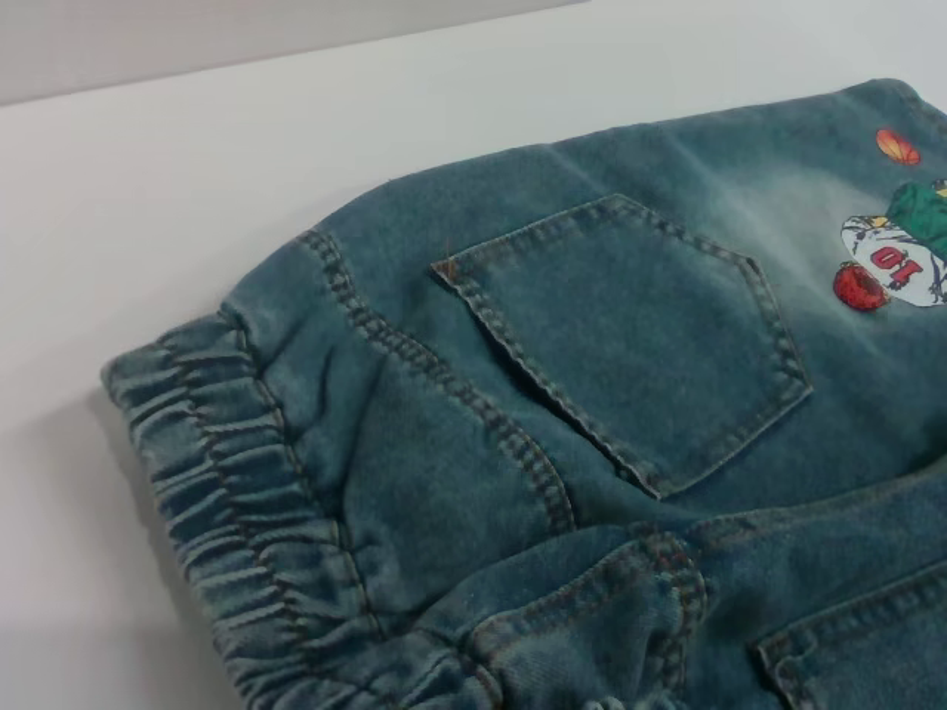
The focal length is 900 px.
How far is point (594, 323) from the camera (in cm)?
38.5
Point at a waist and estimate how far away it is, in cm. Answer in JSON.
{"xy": [224, 490], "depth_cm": 28.5}
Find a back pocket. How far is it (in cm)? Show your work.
Location: (637, 340)
Edge pixels: (548, 218), (751, 442)
Apparent size = √((751 − 548)² + (442 − 218)²) = 302 px
Real size ≈ 13.4 cm
Distance from the camera = focal length × real size ÷ apparent size = 900 × 13.4 ÷ 302 = 39.9 cm
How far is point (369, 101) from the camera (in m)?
0.440
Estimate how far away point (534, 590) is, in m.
0.284
